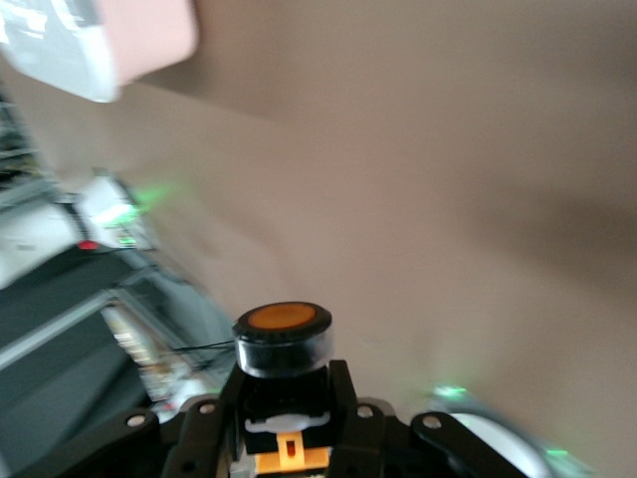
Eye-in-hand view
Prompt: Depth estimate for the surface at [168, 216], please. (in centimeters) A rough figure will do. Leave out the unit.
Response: 90

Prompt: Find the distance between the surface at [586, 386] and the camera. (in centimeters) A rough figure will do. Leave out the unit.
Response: 39

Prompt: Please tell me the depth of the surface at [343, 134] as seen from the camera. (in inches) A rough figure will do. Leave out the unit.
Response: 17

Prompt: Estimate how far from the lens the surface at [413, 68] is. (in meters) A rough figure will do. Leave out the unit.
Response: 0.35

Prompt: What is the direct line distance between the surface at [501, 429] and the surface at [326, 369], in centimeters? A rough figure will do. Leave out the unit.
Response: 47

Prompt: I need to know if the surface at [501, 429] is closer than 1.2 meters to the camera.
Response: yes

